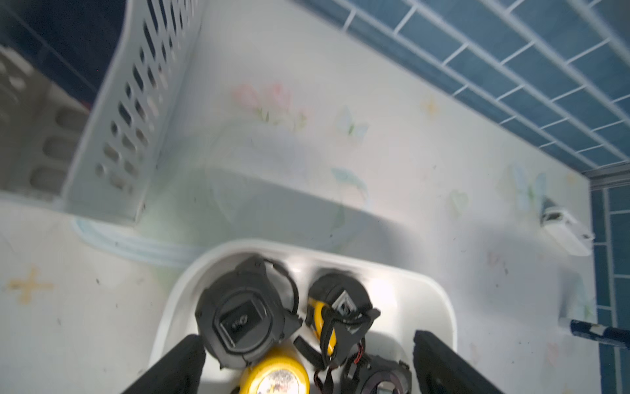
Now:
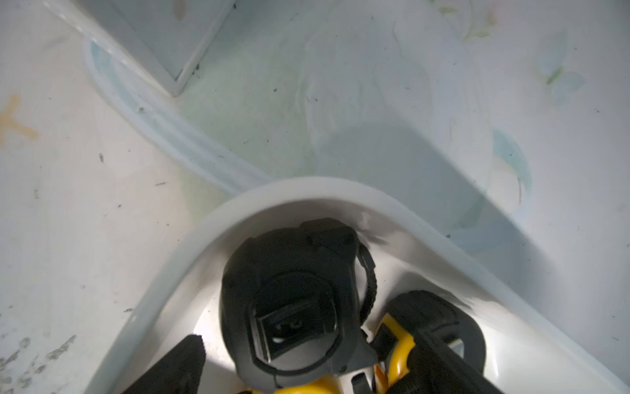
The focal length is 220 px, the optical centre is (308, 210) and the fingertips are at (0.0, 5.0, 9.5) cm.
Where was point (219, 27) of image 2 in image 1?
[150, 181]
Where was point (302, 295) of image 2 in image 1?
[242, 303]
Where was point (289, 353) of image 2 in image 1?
[245, 338]
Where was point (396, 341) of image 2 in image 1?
[314, 310]
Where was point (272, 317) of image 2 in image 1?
[228, 321]
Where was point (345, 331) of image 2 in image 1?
[272, 313]
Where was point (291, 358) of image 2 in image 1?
[248, 341]
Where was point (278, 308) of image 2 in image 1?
[230, 314]
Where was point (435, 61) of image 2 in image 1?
[282, 148]
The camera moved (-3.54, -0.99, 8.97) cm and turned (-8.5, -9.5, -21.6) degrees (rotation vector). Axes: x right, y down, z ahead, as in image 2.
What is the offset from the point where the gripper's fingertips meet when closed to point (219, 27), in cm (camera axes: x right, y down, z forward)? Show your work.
Same point in image 1: (150, 181)
Lens distortion: small, but non-square pixels can throw off triangulation
Depth by eye ~ 10.7 cm
Right of the camera ~ -4.3 cm
Down from the camera ~ -8.4 cm
From the fingertips = (right, down, depth) - fingertips = (-4.3, -8.4, 10.7) - (0.0, 5.0, 9.5) = (-4.3, -13.4, 1.2) cm
Between the fingers? no
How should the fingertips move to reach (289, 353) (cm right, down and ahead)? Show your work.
Same point in image 1: (245, 338)
Lens distortion: small
Corrected for the turn = (245, 338) rotated by (8.5, 9.5, 21.6) degrees = (253, 272)
Disparity in y = 272 - 353 = -81 px
Pixels from centre = 272 - 210 = 62 px
Depth = (focal length * move down - pixels from centre * move ahead) / disparity = (220 * (-0.99) - 62 * 8.97) / (-81) = (-217.8 - 556.14) / (-81) = -773.94 / (-81) = 9.6 cm
Right of the camera ~ -0.8 cm
Down from the camera ~ 5.7 cm
From the fingertips = (right, down, depth) - fingertips = (-0.8, 5.7, 9.6) - (0.0, 5.0, 9.5) = (-0.8, 0.7, 0.1) cm
Between the fingers? yes
